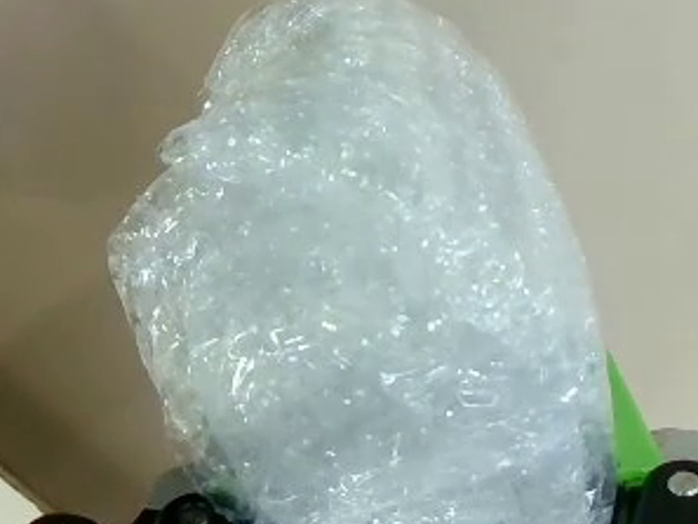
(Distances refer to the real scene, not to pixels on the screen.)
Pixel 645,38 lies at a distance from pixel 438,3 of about 3.1 in.
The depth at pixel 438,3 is 11.2 in.
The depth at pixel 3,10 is 11.3 in.
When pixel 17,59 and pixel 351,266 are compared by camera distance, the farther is pixel 17,59.
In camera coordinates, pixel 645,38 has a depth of 11.4 in.
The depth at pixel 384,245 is 3.8 in.
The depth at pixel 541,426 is 4.2 in.
